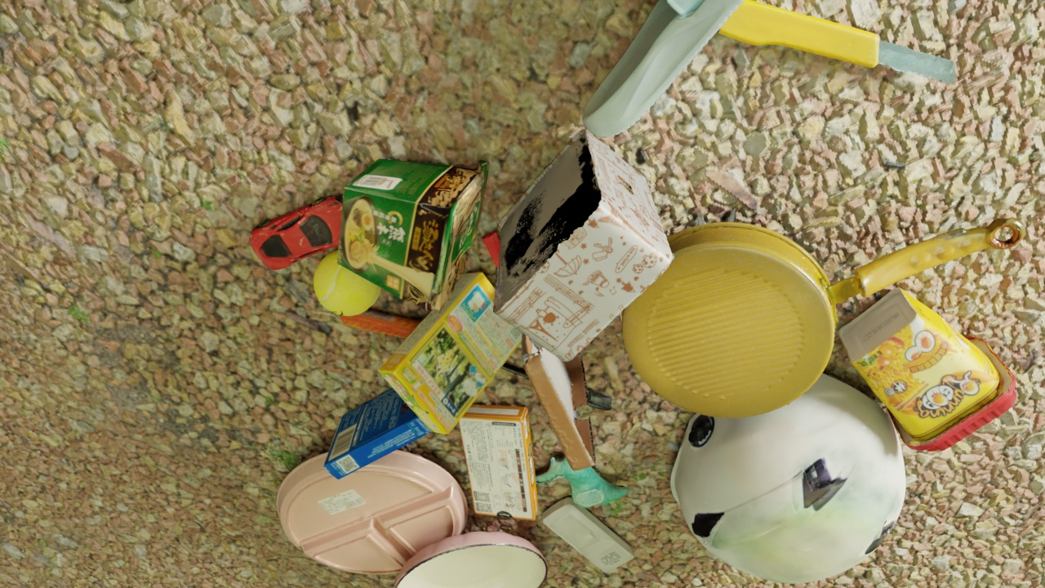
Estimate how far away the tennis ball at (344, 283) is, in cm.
72.8
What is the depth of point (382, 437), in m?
0.788
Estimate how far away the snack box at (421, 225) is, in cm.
67.5
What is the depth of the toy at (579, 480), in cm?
87.7
